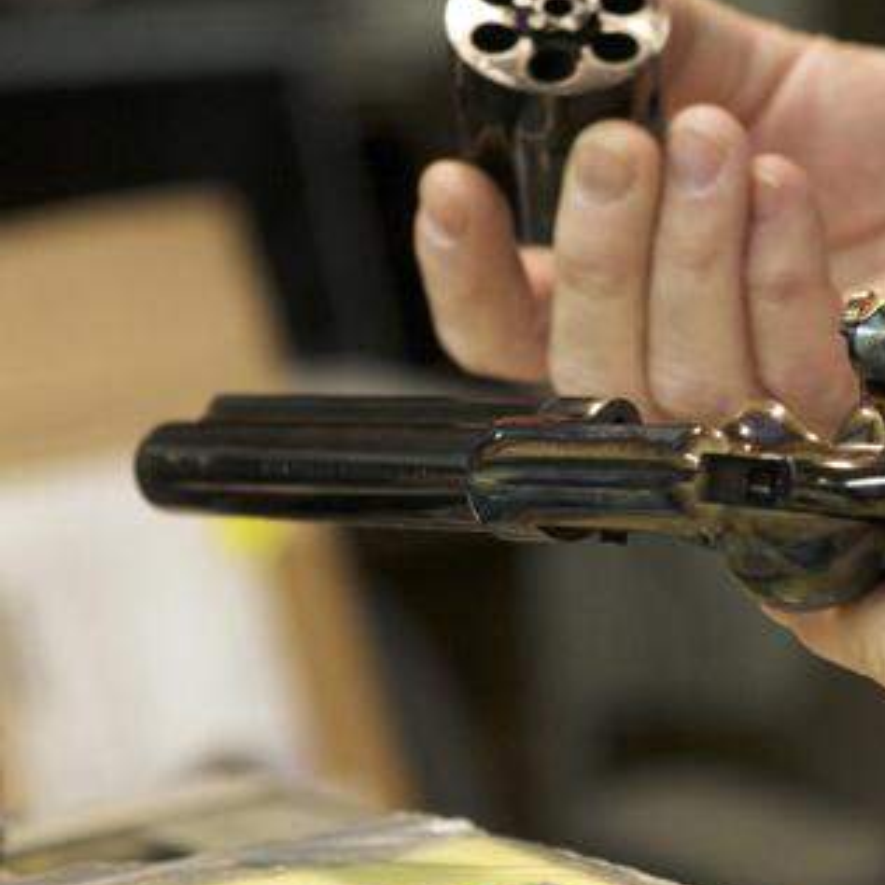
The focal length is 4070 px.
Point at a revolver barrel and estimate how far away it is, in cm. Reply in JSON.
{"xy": [326, 460], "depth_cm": 76.7}
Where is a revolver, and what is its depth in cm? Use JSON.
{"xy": [676, 477], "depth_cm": 69.9}
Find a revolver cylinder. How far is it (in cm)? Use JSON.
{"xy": [550, 65], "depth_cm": 83.8}
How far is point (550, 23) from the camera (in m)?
0.836
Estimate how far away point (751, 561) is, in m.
0.701
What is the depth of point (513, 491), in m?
0.723
